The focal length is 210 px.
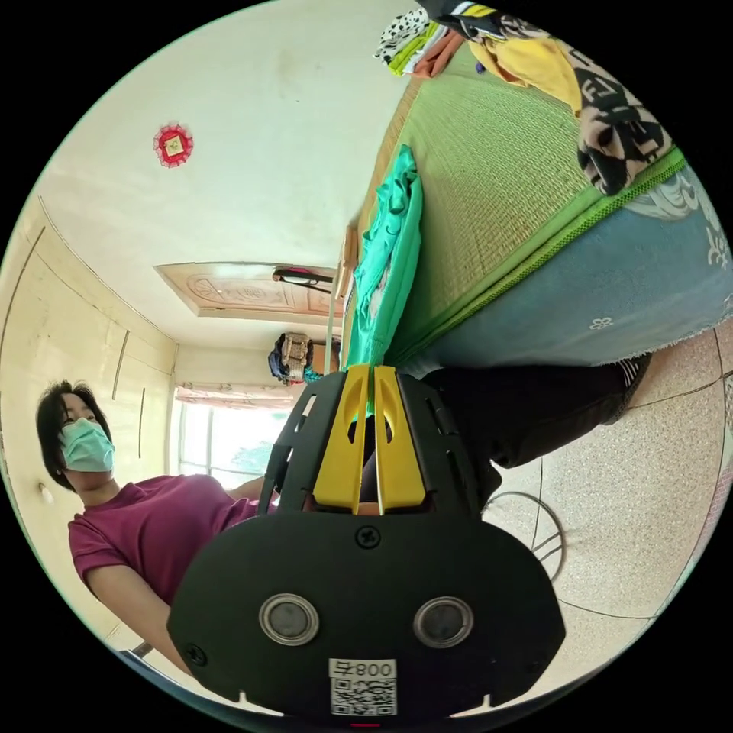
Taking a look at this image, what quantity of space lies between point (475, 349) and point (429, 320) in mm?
78

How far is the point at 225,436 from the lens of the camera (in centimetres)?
318.7

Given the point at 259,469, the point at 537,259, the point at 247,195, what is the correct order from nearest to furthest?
the point at 537,259 < the point at 247,195 < the point at 259,469

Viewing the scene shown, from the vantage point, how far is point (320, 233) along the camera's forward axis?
1.227m

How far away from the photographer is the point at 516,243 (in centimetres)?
13.4

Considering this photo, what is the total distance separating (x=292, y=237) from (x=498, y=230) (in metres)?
1.505

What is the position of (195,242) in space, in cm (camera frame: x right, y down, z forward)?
(-131.2, -98.2, 111.0)

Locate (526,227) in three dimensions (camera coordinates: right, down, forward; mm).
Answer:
(127, -117, 120)

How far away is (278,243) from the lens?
1298 mm

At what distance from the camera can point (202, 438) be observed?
10.135ft

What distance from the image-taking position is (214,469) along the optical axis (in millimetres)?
3035

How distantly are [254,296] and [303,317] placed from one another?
66.3cm

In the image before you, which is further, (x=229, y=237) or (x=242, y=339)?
(x=242, y=339)

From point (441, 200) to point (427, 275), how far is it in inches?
5.16

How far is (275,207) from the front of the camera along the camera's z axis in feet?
3.224

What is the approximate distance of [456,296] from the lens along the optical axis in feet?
0.740

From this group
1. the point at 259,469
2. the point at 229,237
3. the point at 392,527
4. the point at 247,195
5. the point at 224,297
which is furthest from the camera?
the point at 259,469

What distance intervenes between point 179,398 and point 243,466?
1630mm

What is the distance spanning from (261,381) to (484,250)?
363.2 cm

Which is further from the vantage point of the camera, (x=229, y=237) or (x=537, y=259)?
(x=229, y=237)

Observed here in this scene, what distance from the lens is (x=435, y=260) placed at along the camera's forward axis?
281mm

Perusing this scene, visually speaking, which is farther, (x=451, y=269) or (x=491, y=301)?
(x=451, y=269)

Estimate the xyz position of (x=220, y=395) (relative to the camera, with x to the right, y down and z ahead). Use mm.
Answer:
(-2442, 366, 3014)
